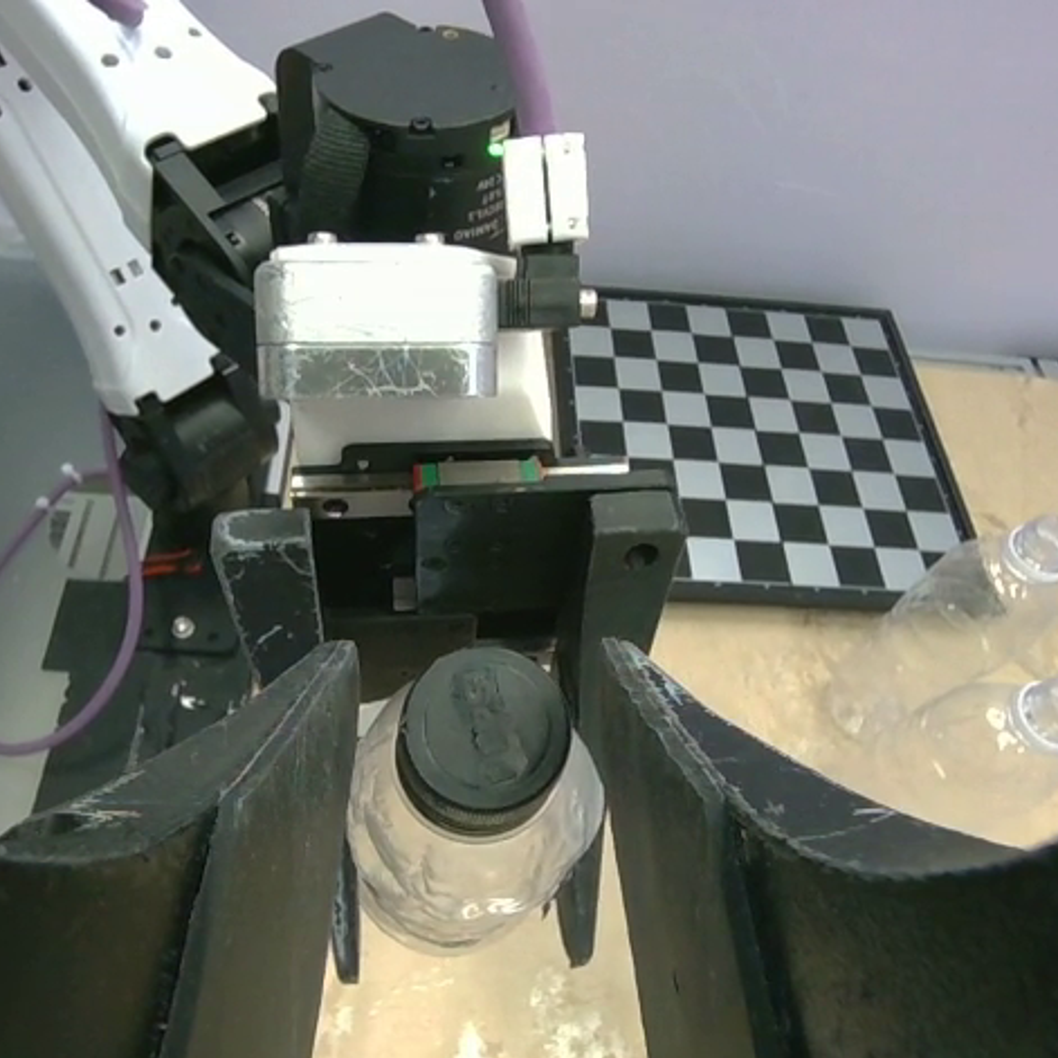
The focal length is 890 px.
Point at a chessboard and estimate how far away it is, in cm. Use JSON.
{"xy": [785, 414], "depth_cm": 71.0}
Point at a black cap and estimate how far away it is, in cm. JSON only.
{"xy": [484, 735], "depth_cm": 14.9}
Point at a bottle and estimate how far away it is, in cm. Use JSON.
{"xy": [989, 600], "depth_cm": 44.9}
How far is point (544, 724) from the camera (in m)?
0.150
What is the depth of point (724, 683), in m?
0.592
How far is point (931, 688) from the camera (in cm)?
50.7
